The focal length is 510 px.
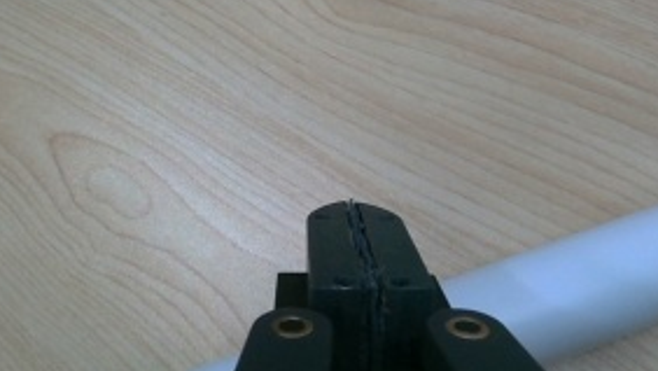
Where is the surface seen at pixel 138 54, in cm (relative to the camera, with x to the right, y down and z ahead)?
(-6.6, -4.5, 17.4)

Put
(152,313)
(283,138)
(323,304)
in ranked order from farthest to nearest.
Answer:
1. (283,138)
2. (152,313)
3. (323,304)

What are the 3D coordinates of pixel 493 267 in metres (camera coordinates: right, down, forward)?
(0.033, 0.017, 0.104)

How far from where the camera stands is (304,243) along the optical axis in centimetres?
13.8

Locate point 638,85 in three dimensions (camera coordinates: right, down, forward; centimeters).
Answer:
(9.5, -3.1, 16.1)

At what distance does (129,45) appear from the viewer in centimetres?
17.7

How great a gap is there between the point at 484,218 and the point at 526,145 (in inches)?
1.09

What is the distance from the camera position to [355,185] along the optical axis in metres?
0.15

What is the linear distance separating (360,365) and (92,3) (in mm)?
172

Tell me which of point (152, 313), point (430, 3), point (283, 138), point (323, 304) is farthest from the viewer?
point (430, 3)

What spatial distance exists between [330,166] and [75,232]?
0.08 meters

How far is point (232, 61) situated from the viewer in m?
0.17

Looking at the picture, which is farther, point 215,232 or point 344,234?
point 215,232

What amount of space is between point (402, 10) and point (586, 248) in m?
0.10

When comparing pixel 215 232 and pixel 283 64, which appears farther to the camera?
pixel 283 64

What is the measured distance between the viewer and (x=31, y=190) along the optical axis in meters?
0.15

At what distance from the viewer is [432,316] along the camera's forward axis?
74 mm

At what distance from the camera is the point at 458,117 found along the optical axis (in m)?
0.16

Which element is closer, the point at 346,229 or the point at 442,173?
the point at 346,229

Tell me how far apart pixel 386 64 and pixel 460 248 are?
2.63 inches

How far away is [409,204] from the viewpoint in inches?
5.65

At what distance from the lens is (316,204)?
144mm
